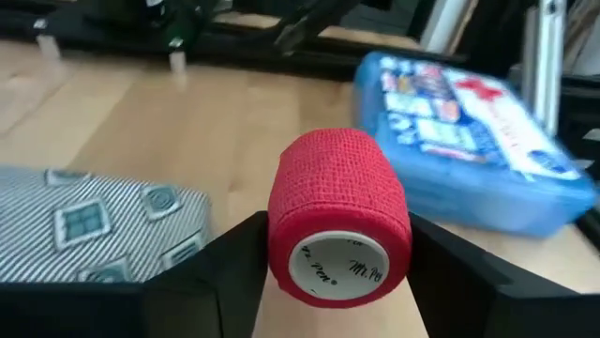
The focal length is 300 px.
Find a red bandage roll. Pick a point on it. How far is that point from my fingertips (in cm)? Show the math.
Where the fingertips would meet: at (330, 225), depth ≈ 11.0 cm
Red bandage roll: at (339, 216), depth ≈ 7.9 cm
Forward = object depth - fingertip depth = 7.9 - 11.0 = -3.1 cm
Right of the fingertips ≈ 0.0 cm
Down from the fingertips ≈ -0.8 cm
Straight-line distance = sqrt(forward^2 + right^2 + down^2) = sqrt((-3.1)^2 + 0.0^2 + (-0.8)^2) = 3.2 cm
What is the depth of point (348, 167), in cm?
9.3
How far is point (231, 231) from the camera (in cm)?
8.6
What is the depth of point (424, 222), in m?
0.10
